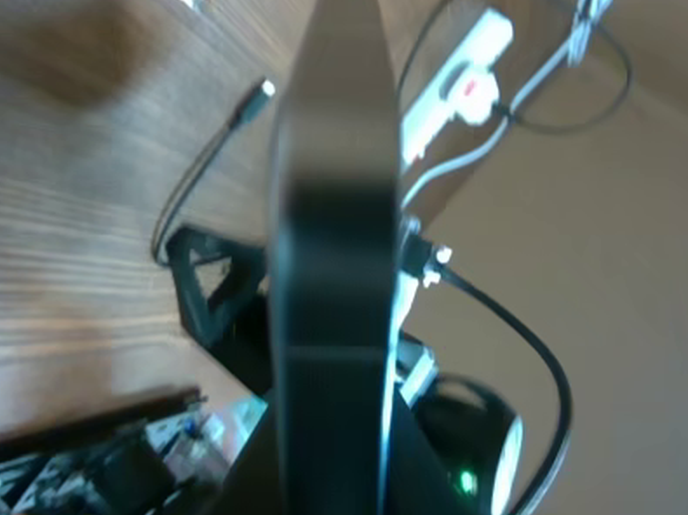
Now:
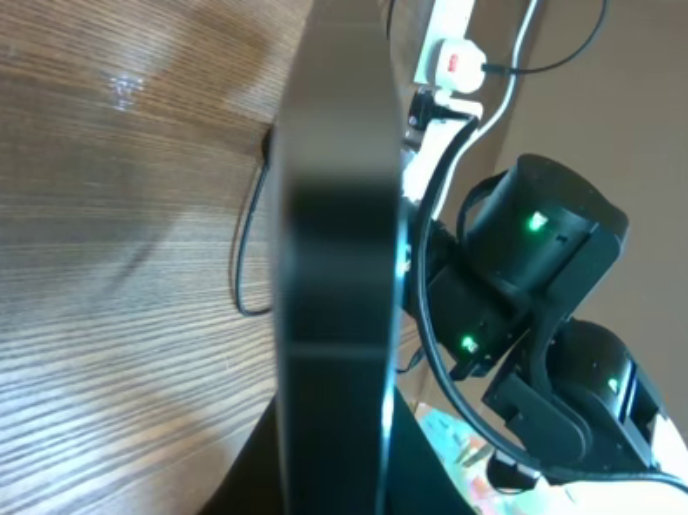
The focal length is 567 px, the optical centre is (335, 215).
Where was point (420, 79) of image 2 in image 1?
[433, 91]
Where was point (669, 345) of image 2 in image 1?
[538, 417]
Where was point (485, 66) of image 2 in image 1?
[494, 104]
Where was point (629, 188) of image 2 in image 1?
[560, 267]
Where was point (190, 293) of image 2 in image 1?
[150, 201]
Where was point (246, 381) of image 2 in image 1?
[158, 308]
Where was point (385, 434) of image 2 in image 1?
on the gripper
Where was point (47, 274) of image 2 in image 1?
[28, 123]
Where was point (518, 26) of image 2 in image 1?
[527, 81]
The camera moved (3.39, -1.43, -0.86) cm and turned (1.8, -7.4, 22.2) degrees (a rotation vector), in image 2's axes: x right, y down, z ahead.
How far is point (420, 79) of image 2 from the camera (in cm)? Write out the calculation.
Match in image 1: (433, 91)
Lens distortion: small
Corrected for the turn = (433, 91) rotated by (-1.8, 7.4, -22.2) degrees = (455, 64)
Disparity in x = 455 − 420 = 35 px
Pixels from centre = 455 − 335 = 120 px
Depth = (focal length × move right − pixels from centre × move ahead) ÷ disparity = (567 × 3.39 − 120 × (-0.86)) ÷ 35 = (1922.13 − (-103.2)) ÷ 35 = 2025.33 ÷ 35 = 57.9 cm
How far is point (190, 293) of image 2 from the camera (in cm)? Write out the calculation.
Match in image 1: (150, 201)
Lens distortion: small
Corrected for the turn = (150, 201) rotated by (-1.8, 7.4, -22.2) degrees = (238, 274)
Disparity in x = 238 − 190 = 48 px
Pixels from centre = 238 − 335 = -97 px
Depth = (focal length × move right − pixels from centre × move ahead) ÷ disparity = (567 × 3.39 − (-97) × (-0.86)) ÷ 48 = (1922.13 − 83.42) ÷ 48 = 1838.71 ÷ 48 = 38.3 cm
